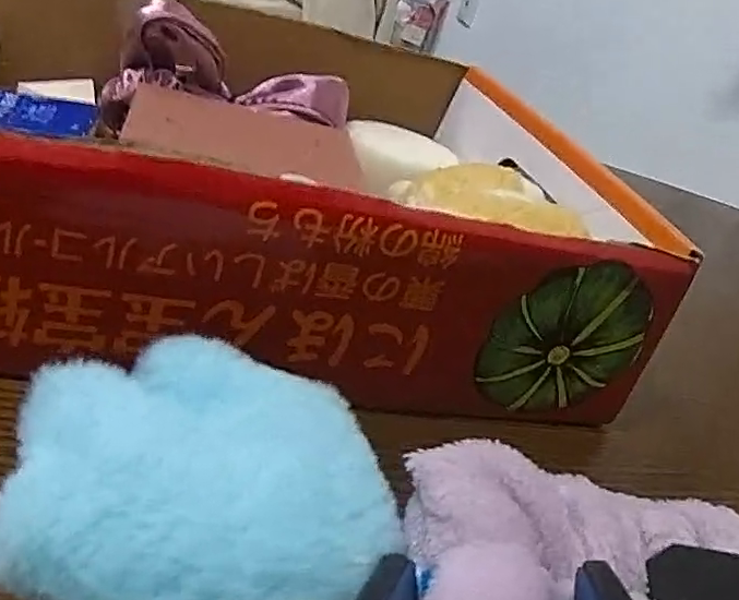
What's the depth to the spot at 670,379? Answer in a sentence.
The depth of the spot at 670,379 is 33 centimetres.
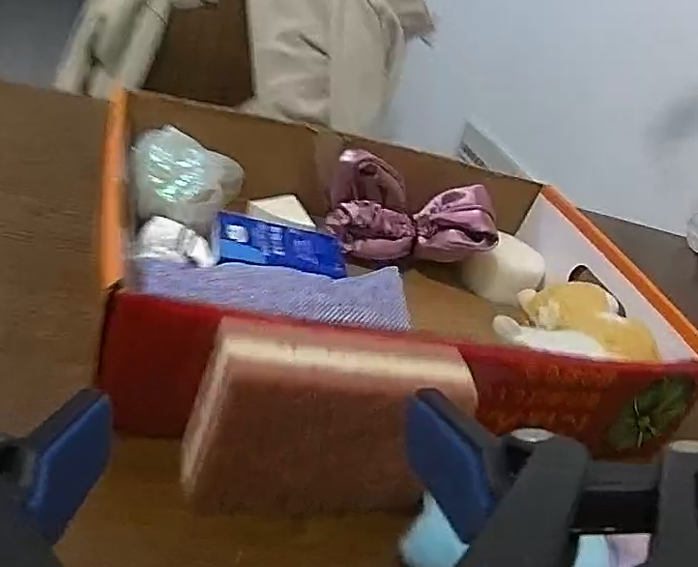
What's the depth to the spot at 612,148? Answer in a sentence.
The depth of the spot at 612,148 is 116 centimetres.
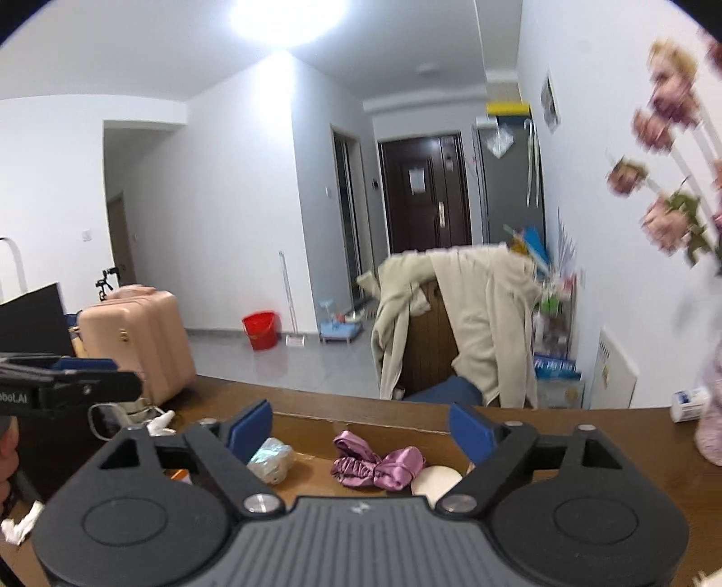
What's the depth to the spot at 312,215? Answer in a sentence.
The depth of the spot at 312,215 is 284 centimetres.
